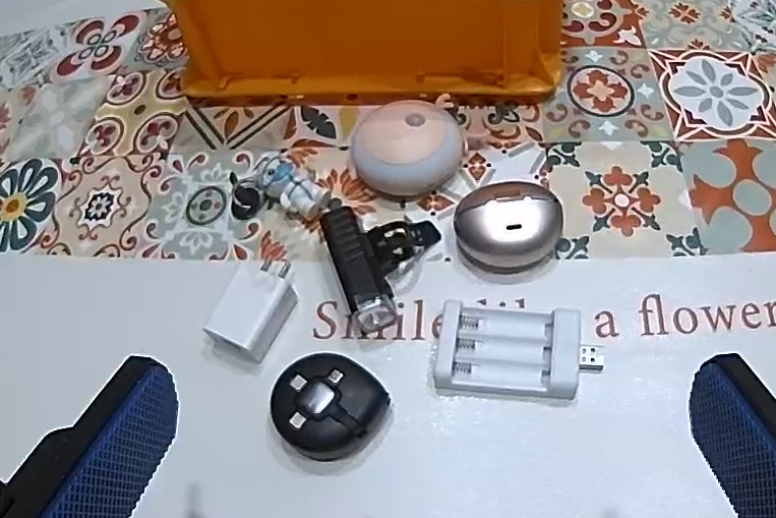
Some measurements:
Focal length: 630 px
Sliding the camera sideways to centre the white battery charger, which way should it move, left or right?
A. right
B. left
A
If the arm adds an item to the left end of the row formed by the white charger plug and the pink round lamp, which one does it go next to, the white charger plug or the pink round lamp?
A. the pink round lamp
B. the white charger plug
B
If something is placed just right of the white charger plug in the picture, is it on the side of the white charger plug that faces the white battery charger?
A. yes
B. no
A
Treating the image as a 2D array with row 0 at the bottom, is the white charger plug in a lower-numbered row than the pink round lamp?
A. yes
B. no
A
